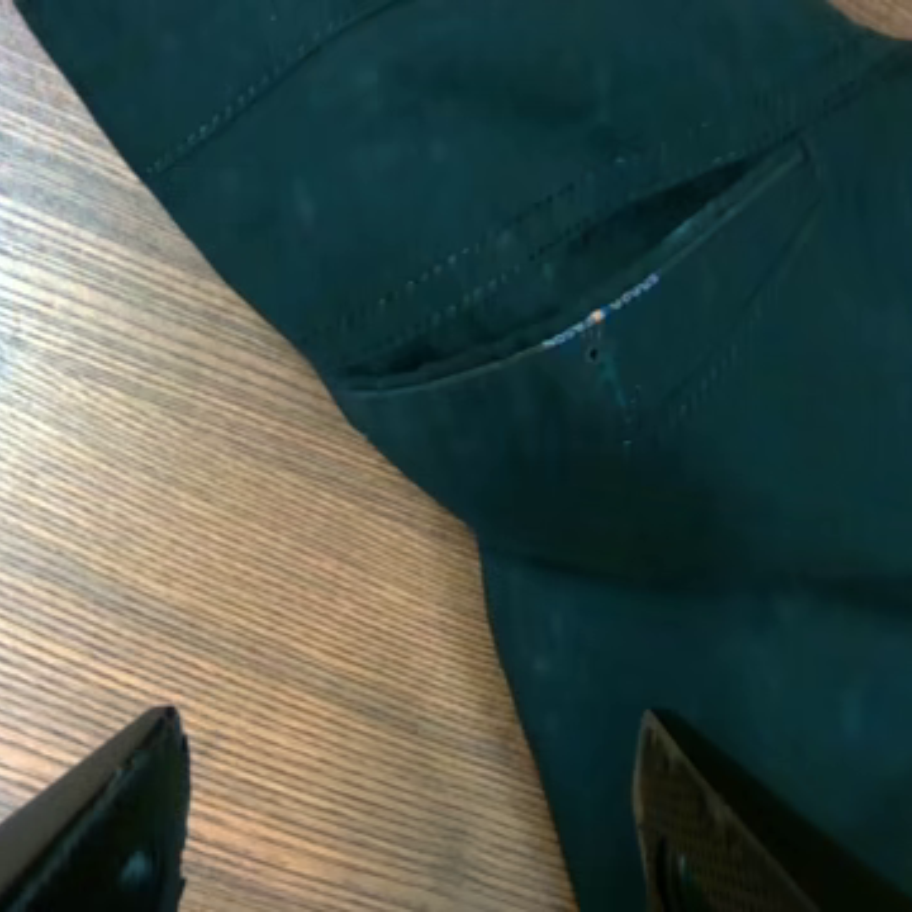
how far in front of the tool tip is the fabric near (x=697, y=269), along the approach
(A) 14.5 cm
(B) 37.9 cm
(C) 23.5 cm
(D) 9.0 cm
D

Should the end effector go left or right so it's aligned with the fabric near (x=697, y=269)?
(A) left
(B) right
B

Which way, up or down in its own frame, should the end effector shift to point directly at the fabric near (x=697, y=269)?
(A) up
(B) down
A

